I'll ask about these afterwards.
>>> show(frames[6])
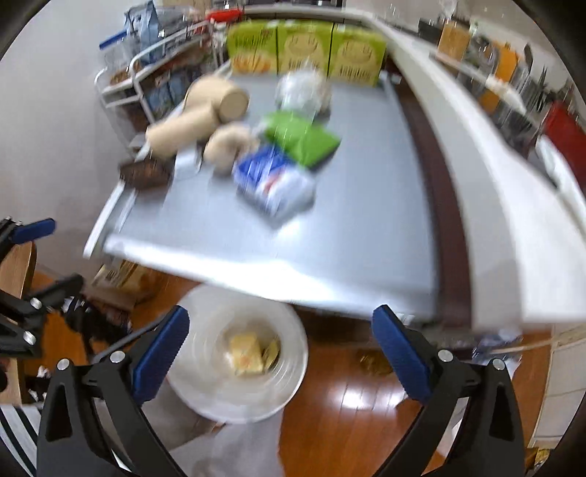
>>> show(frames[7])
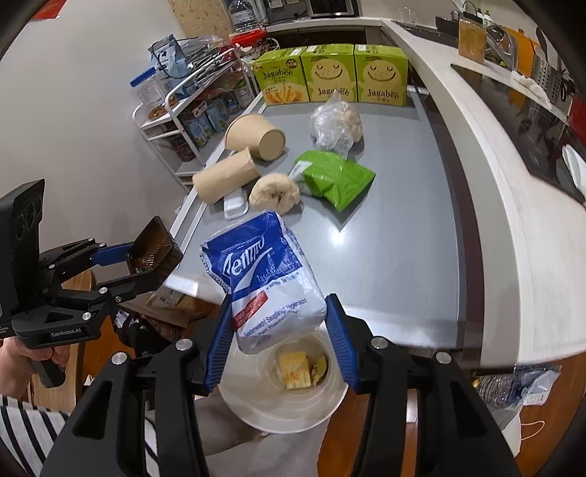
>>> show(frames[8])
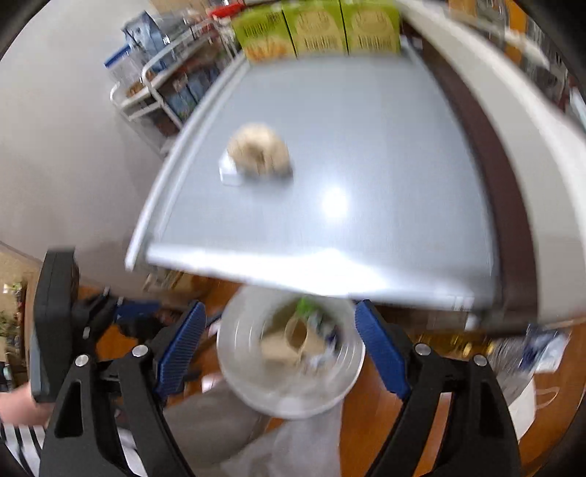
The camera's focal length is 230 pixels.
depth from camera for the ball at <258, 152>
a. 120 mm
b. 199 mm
b
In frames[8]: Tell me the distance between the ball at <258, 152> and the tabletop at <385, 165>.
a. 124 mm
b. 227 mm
a
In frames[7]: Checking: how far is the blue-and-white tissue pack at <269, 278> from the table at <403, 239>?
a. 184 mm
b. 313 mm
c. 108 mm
a
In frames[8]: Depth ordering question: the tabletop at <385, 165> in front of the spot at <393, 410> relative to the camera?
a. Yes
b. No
a
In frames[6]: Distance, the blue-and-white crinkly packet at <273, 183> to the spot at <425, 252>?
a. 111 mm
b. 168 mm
b
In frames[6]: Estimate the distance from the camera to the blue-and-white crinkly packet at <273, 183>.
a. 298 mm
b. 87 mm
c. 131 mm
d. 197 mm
d
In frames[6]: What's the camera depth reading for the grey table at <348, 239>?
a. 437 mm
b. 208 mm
b
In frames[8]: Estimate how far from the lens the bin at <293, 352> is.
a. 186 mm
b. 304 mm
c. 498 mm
c
